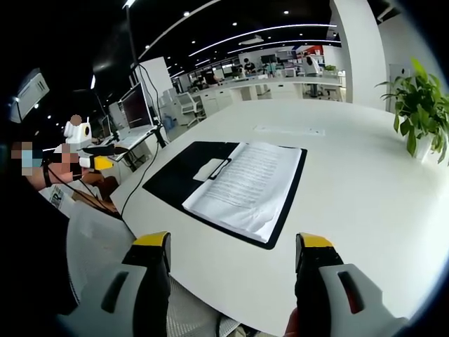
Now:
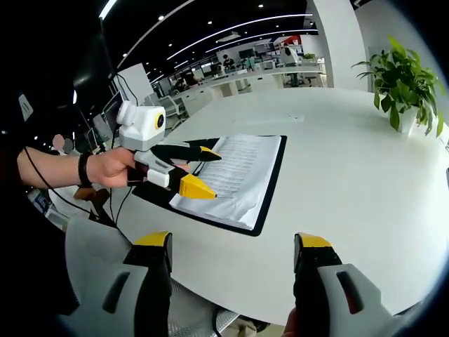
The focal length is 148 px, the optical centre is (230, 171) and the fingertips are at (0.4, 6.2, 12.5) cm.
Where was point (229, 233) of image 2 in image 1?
[243, 243]
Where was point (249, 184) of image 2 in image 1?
[267, 196]
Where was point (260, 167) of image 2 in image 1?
[279, 179]
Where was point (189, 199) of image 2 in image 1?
[204, 203]
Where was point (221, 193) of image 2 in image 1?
[238, 201]
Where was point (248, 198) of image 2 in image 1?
[266, 210]
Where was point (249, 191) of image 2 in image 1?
[267, 202]
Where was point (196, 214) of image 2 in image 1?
[211, 220]
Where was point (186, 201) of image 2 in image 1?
[200, 204]
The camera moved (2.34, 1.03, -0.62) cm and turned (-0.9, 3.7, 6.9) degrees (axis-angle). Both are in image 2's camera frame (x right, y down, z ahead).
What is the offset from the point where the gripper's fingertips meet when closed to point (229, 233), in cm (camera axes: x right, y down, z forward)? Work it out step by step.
In image 1: (243, 243)
Lens distortion: too large to triangulate
Depth by eye ≈ 24.7 cm
Right of the camera ≈ -0.1 cm
Down from the camera ≈ 10.9 cm
From the fingertips = (right, down, depth) − fingertips = (-0.1, 10.9, 24.7) − (0.4, 6.2, 12.5) = (-0.5, 4.7, 12.2) cm
Would closing now pinch that exact spot? no
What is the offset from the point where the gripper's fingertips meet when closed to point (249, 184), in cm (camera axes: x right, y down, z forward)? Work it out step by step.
In image 1: (267, 196)
Lens distortion: too large to triangulate
Depth by eye ≈ 30.6 cm
Right of the camera = (x − centre x) × depth ÷ focal length = (249 − 230) × 30.6 ÷ 148 = 3.9 cm
Down from the camera = (y − centre y) × depth ÷ focal length = (184 − 171) × 30.6 ÷ 148 = 2.7 cm
From the fingertips = (right, down, depth) − fingertips = (3.9, 2.7, 30.6) − (0.4, 6.2, 12.5) = (3.5, -3.5, 18.1) cm
Would closing now pinch that exact spot? no
